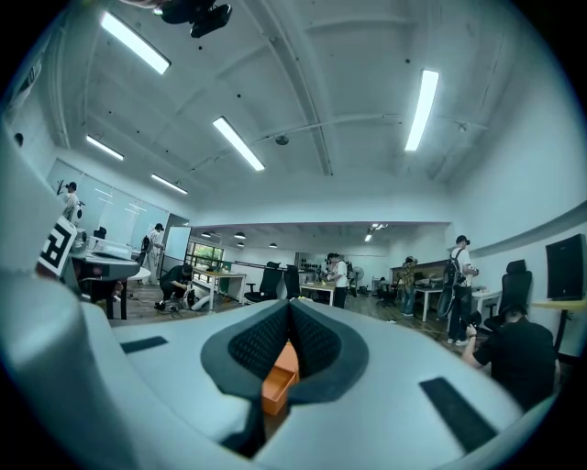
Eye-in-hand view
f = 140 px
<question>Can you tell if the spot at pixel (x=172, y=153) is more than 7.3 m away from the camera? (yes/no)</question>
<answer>No.</answer>
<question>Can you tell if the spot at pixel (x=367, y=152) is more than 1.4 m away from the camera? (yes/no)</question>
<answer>Yes.</answer>
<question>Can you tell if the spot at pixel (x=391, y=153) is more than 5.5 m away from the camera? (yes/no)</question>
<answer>No.</answer>
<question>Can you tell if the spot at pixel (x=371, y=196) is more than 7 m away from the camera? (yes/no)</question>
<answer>No.</answer>
